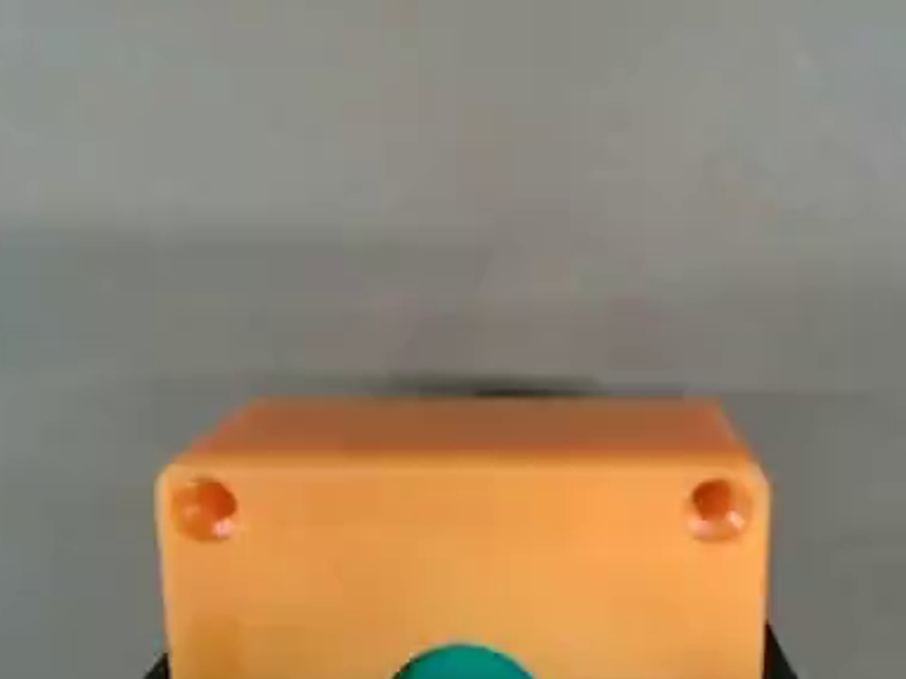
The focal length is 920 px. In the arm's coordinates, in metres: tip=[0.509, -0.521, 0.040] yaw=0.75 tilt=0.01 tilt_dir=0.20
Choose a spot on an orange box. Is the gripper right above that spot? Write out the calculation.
Orange box: pixel (462, 568)
Spot straight below the gripper: (487, 641)
Offset right in the image ≈ -0.001 m
Offset up in the image ≈ 0.027 m
Image right, in the arm's axes = (cos(yaw), sin(yaw)) = (cos(0.75), sin(0.75)) = (0.732, 0.682)
Image up, in the arm's axes = (-sin(yaw), cos(yaw)) = (-0.682, 0.732)
Move = offset right · image right + offset up · image up = -0.001 · (0.732, 0.682) + 0.027 · (-0.682, 0.732) = (-0.019, 0.019) m
Target = tip + move = (0.509, -0.521) + (-0.019, 0.019) = (0.490, -0.502) m
Distance to move = √((-0.019)² + 0.019²) = 0.027 m
Lined up (within 0.02 m)? 0.027 ≥ 0.02, so no
